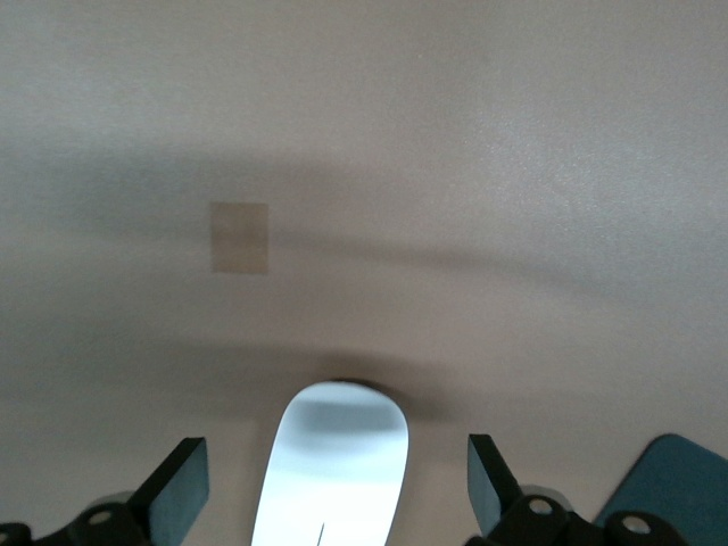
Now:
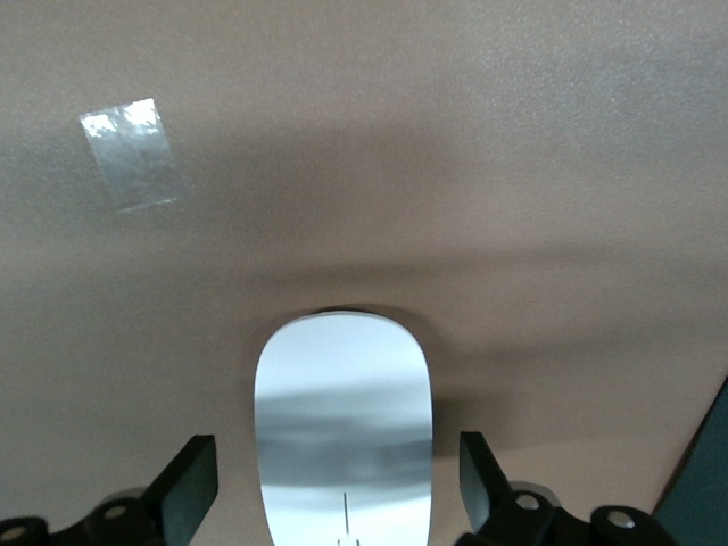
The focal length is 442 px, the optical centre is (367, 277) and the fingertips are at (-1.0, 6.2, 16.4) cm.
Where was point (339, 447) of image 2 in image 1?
[328, 484]
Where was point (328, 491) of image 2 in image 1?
[310, 516]
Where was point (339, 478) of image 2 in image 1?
[321, 507]
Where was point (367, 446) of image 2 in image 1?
[350, 487]
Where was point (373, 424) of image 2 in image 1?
[358, 469]
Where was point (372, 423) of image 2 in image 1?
[358, 468]
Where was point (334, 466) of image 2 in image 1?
[321, 500]
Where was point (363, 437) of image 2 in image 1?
[348, 478]
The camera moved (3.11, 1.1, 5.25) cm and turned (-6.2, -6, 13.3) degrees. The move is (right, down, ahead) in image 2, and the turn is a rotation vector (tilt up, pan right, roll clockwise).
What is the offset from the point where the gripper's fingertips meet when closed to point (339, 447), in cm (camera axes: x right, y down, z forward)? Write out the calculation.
Same point in image 1: (328, 484)
Lens distortion: small
Corrected for the turn = (328, 484) rotated by (6.2, 6, -13.3) degrees = (416, 427)
Parallax in x = 416 - 339 = 77 px
Pixels from centre = 416 - 367 = 49 px
Depth = (focal length * move right - pixels from centre * move ahead) / parallax = (442 * 3.11 - 49 * 5.25) / 77 = (1374.62 - 257.25) / 77 = 1117.37 / 77 = 14.5 cm
Right of the camera = (x - centre x) * depth / focal length = (339 - 367) * 14.5 / 442 = -0.9 cm
Down from the camera = (y - centre y) * depth / focal length = (447 - 277) * 14.5 / 442 = 5.6 cm
Offset = (right, down, depth) - fingertips = (-0.9, 5.6, 14.5) - (-1.0, 6.2, 16.4) = (0.1, -0.6, -1.9) cm
If I closed now, would that point be between the fingertips? yes
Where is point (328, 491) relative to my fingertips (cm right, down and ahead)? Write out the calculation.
Same point in image 1: (310, 516)
Lens distortion: small
Corrected for the turn = (310, 516) rotated by (6.2, 6, -13.3) degrees = (406, 458)
Parallax in x = 406 - 328 = 78 px
Pixels from centre = 406 - 367 = 39 px
Depth = (focal length * move right - pixels from centre * move ahead) / parallax = (442 * 3.11 - 39 * 5.25) / 78 = (1374.62 - 204.75) / 78 = 1169.87 / 78 = 15.0 cm
Right of the camera = (x - centre x) * depth / focal length = (328 - 367) * 15.0 / 442 = -1.3 cm
Down from the camera = (y - centre y) * depth / focal length = (491 - 277) * 15.0 / 442 = 7.3 cm
Offset = (right, down, depth) - fingertips = (-1.3, 7.3, 15.0) - (-1.0, 6.2, 16.4) = (-0.3, 1.1, -1.4) cm
If I closed now, would that point be between the fingertips? yes
